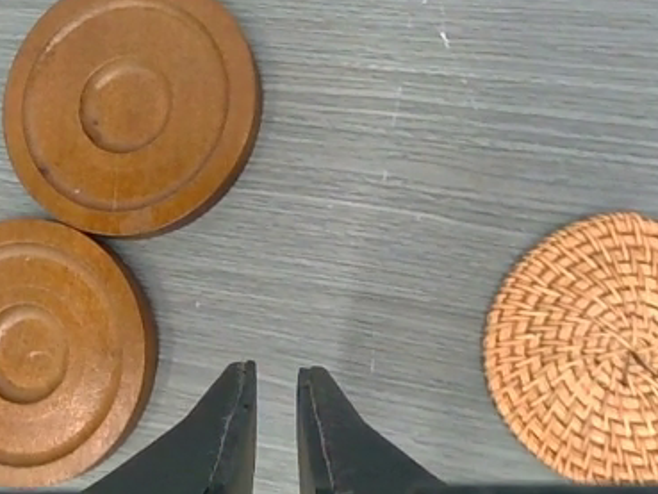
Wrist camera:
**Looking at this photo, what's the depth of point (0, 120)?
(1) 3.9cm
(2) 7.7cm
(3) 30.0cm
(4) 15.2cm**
(3) 30.0cm

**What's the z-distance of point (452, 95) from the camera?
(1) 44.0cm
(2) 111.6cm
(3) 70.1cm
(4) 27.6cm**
(4) 27.6cm

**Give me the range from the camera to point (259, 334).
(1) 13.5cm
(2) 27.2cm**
(2) 27.2cm

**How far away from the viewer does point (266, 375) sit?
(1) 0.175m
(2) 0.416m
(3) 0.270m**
(3) 0.270m

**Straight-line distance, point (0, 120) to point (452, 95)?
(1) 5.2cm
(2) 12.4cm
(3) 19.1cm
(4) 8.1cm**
(3) 19.1cm

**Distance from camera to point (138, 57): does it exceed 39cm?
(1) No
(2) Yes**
(1) No

